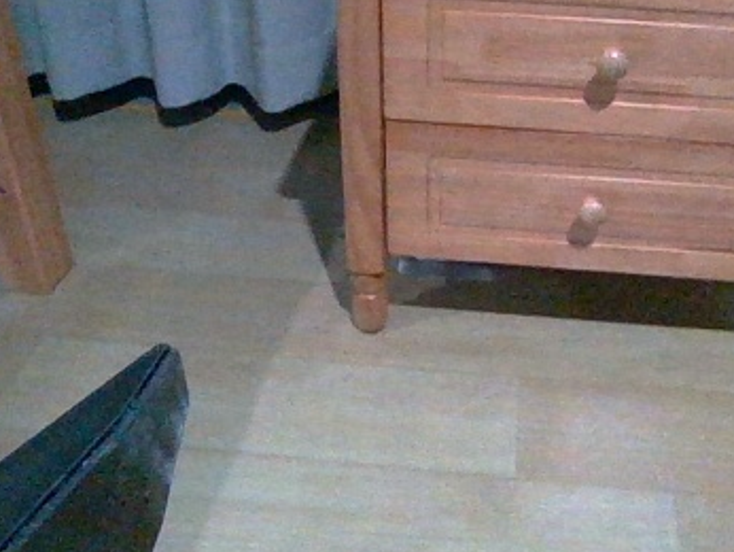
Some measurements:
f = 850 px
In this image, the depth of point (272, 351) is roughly 85.7 cm.
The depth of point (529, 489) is 71.0 cm.
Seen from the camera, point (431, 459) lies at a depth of 74.2 cm.
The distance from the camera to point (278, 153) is 118.5 cm.
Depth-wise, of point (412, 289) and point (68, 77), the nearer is point (412, 289).
